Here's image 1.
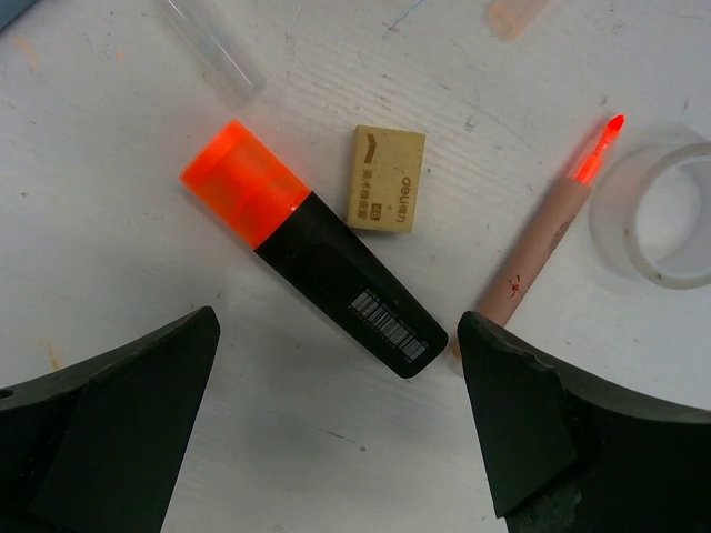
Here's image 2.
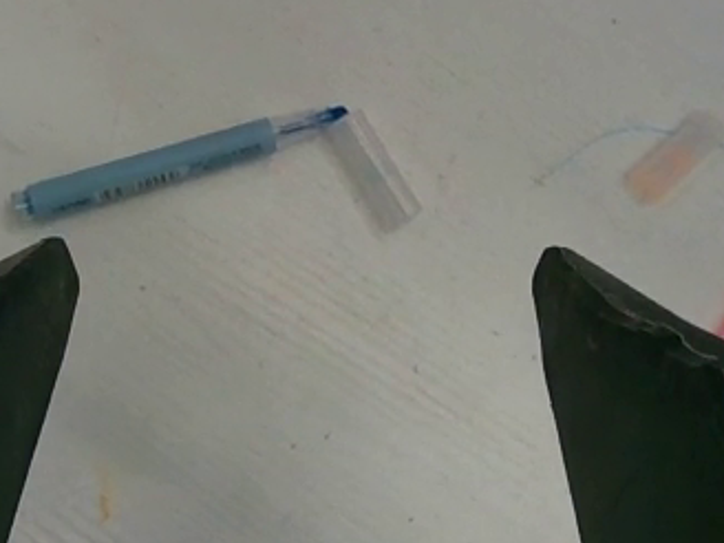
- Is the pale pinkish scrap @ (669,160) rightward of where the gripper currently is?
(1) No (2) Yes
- 2
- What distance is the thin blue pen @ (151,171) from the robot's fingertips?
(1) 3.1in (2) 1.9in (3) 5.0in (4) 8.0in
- 3
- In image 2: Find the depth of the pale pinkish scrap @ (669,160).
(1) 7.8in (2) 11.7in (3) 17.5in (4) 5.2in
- 2
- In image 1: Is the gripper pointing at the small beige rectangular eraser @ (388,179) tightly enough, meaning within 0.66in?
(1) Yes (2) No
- 2
